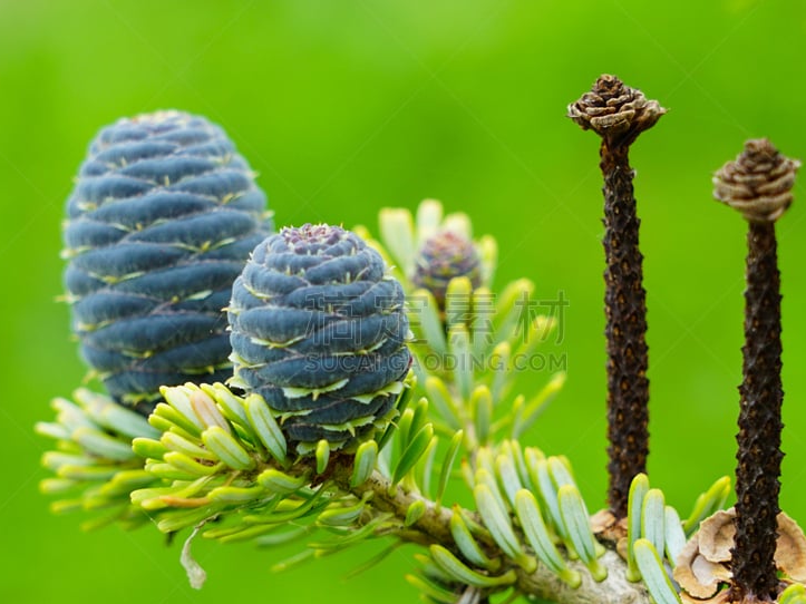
From the lens, the small blue fir cone @ <157, 252> is about 0.22 m away.
Pixel <285, 372> sits 0.19 m from the camera.
Of pixel <759, 229> and pixel <620, 127>, the one in front from the camera's view is pixel <759, 229>.
From where the picture was taken, pixel <390, 339> is about 0.20 m away.
The real-world distance between pixel <285, 372> and the small blue fir cone @ <157, 252> is approximately 0.04 m.
The Euclidean distance from pixel <759, 229> to pixel <620, 127> measures 0.03 m.
